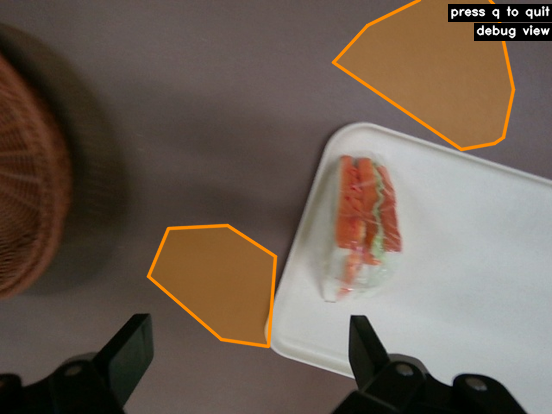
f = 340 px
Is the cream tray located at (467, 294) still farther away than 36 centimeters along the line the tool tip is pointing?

No.

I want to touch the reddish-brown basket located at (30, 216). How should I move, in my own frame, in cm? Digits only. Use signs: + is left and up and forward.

[25.0, 1.5, 19.7]

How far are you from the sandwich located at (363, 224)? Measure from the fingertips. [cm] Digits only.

14.8

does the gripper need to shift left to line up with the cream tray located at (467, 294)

No.

